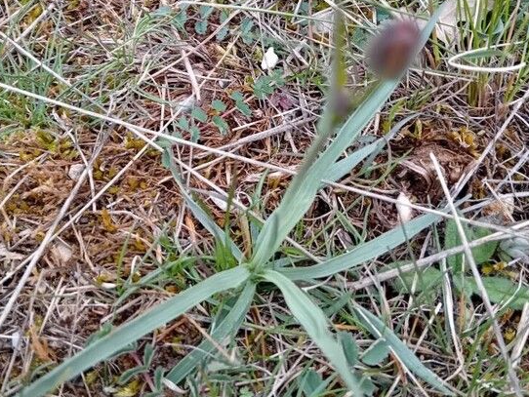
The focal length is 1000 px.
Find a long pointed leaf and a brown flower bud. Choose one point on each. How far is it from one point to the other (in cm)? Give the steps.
Long pointed leaf: pixel (322, 166), depth ~ 42.0 cm
Brown flower bud: pixel (393, 48), depth ~ 32.1 cm
Gap across the image ~ 4.6 cm
Depth gap = 42.0 - 32.1 = 9.9 cm
Total distance = sqrt(gap across the image**2 + depth gap**2) = sqrt(4.6**2 + 9.9**2) = 10.9 cm
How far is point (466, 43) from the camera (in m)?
0.508
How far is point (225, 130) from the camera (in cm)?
48.8
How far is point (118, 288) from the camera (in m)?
0.436
